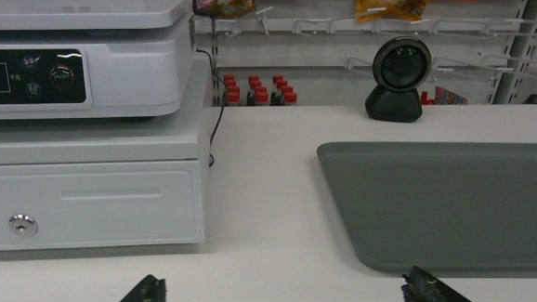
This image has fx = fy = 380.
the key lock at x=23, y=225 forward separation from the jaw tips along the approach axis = 0.19m
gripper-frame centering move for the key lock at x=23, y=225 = left by 0.19m / down by 0.11m
